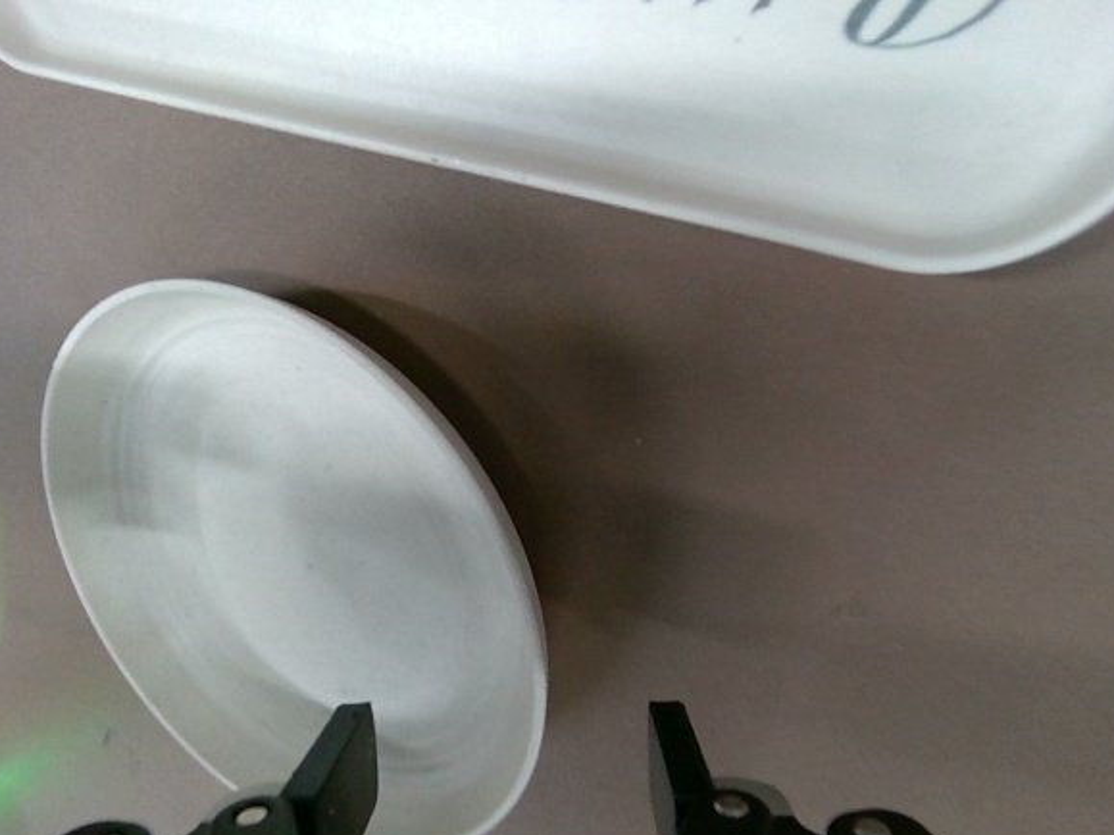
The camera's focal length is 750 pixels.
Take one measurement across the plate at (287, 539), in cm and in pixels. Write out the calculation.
True size ≈ 18.6 cm
Edges: (95, 311), (501, 819)
Size in the image = √((501 - 95)² + (819 - 311)²) = 650 px
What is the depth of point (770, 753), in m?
0.201
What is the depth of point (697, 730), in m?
0.209
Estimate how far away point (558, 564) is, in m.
0.210
